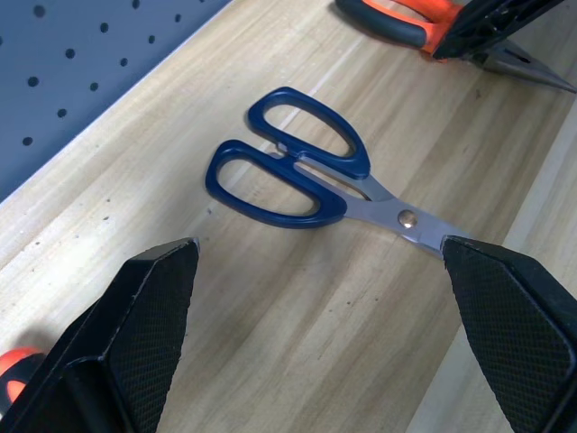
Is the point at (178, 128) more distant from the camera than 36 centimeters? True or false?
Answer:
False
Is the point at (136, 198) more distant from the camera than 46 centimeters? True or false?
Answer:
False
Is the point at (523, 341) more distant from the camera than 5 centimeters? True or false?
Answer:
True
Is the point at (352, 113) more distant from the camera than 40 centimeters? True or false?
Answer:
False
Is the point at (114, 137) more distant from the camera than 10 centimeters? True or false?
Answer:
True
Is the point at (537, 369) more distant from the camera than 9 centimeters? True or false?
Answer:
False
